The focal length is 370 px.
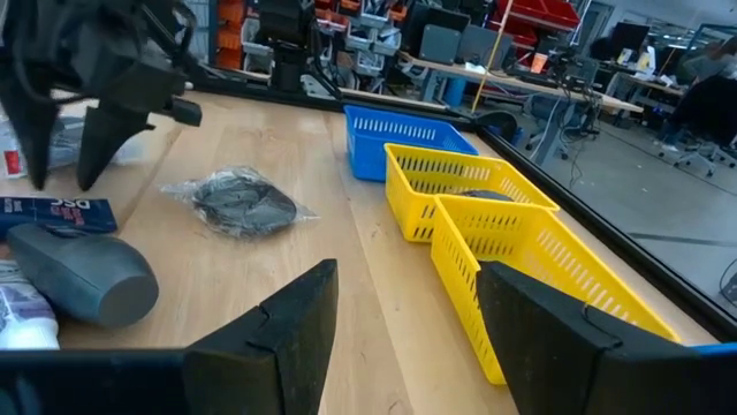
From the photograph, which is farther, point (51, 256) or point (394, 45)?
point (394, 45)

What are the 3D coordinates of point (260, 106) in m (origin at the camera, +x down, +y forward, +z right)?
(-0.180, 0.646, -0.190)

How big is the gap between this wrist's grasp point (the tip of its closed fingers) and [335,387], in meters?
0.149

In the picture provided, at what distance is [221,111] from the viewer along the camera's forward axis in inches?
22.83

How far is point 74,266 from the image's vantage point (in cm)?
20.6

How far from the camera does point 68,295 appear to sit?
20.3 centimetres

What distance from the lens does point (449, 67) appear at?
2112 mm

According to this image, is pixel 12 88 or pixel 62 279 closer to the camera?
pixel 62 279

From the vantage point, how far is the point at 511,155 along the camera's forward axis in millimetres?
678

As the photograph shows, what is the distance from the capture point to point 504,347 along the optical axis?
0.292 feet

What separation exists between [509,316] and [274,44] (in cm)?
60.7

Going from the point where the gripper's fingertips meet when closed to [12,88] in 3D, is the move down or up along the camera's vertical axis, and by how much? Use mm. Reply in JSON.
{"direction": "up", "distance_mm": 99}

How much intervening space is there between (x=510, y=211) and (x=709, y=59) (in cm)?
480.6

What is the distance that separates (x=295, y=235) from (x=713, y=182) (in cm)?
509.6

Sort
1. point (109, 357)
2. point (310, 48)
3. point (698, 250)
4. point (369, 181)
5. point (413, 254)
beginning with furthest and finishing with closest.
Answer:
point (698, 250)
point (310, 48)
point (369, 181)
point (413, 254)
point (109, 357)

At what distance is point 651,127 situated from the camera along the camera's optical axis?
411.8 centimetres

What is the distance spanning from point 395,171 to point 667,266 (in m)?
0.336

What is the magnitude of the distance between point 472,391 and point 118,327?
21.8 centimetres

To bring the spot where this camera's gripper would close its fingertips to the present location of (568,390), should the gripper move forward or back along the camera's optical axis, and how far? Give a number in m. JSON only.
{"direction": "back", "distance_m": 0.044}

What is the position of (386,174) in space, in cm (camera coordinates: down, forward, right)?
(-4.6, 47.9, 2.0)

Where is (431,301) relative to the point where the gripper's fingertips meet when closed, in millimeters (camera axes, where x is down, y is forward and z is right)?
(57, 200, 40)

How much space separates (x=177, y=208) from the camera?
0.343 m

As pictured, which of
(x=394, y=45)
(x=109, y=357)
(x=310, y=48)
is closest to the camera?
(x=109, y=357)

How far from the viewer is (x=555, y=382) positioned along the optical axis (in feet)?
0.226

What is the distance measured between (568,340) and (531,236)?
0.331 m

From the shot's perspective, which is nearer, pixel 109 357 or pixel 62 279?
pixel 109 357

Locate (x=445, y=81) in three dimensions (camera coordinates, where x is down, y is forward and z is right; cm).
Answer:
(-80.3, 231.8, 46.4)
